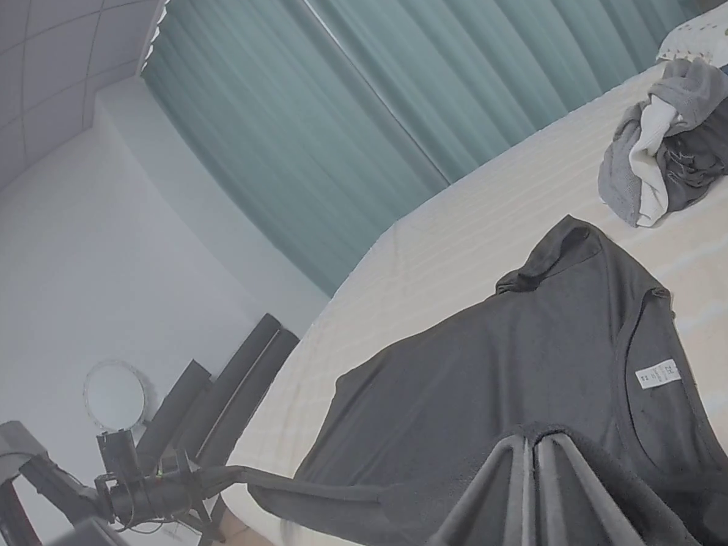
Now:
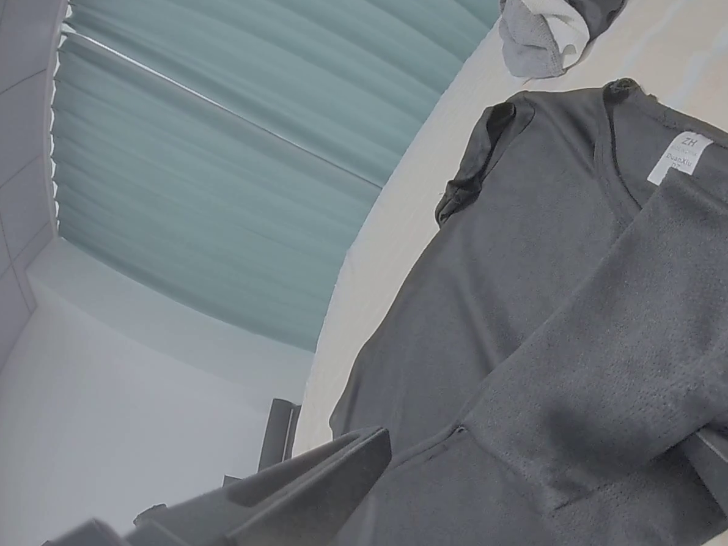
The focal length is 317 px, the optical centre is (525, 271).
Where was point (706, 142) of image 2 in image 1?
[677, 376]
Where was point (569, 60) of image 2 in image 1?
[643, 222]
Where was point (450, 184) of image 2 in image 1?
[517, 273]
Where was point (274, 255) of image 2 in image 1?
[327, 193]
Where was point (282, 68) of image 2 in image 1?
[408, 40]
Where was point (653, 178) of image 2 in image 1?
[639, 377]
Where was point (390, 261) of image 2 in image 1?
[439, 278]
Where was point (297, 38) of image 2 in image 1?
[432, 21]
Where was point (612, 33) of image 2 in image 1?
[682, 220]
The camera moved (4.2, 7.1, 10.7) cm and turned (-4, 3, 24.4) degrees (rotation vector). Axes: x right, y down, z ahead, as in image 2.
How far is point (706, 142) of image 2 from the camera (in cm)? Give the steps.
In image 1: (677, 376)
Lens distortion: too large to triangulate
Depth by eye ≈ 12.5 cm
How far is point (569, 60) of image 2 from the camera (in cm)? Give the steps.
In image 1: (643, 222)
Lens distortion: too large to triangulate
Depth by eye ≈ 28.4 cm
